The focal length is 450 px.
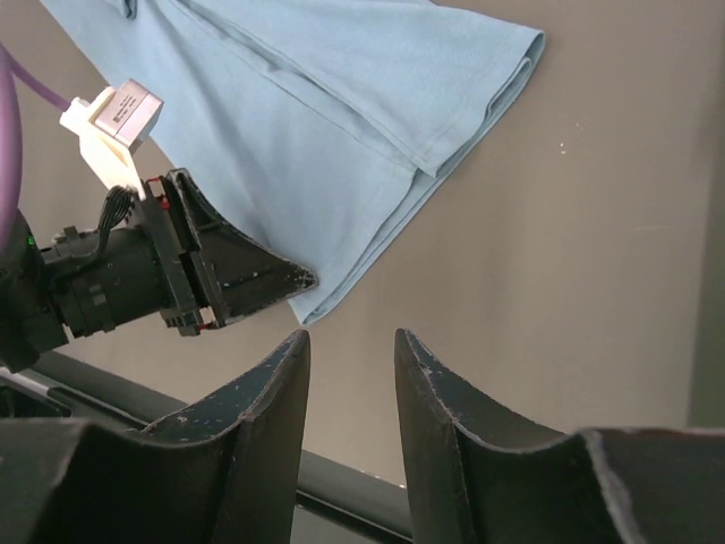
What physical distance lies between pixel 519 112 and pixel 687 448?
29.9 centimetres

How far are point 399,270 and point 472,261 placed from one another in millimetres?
52

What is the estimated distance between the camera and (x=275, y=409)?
0.277 feet

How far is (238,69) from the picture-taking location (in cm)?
39.4

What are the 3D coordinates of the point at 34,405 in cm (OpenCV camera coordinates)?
(-34.8, 13.7, 46.6)

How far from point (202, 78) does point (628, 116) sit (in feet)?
1.162

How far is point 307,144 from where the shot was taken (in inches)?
14.10

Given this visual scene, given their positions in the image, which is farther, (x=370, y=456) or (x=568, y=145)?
(x=370, y=456)

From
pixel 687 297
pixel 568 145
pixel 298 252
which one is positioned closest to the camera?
pixel 687 297

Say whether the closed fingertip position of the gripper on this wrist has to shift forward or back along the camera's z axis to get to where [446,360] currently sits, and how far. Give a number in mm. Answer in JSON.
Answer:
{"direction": "forward", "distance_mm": 149}

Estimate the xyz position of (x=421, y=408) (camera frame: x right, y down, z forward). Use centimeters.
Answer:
(1.2, 2.6, 8.7)

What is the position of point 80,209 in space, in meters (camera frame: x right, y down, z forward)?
(-0.309, -0.073, 0.482)

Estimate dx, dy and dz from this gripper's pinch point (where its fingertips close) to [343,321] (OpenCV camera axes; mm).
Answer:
(-10, 14, 185)

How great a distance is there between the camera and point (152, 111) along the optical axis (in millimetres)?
253

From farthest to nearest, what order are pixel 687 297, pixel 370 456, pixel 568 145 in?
pixel 370 456
pixel 568 145
pixel 687 297

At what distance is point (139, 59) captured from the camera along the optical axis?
45.6 centimetres

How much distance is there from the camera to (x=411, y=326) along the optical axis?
31.1 cm

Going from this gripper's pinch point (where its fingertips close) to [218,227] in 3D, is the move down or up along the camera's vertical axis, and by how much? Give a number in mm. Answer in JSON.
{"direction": "up", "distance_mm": 51}

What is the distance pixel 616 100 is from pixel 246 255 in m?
0.254

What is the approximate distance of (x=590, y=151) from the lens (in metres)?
0.273

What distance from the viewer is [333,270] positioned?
337 mm

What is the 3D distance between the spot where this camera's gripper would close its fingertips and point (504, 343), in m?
0.166

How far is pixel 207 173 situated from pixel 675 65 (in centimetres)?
35.4

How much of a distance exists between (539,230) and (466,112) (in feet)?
0.313

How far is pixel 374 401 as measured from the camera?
317 mm

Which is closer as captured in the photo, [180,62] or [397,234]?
[397,234]

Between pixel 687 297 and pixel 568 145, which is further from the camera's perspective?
pixel 568 145
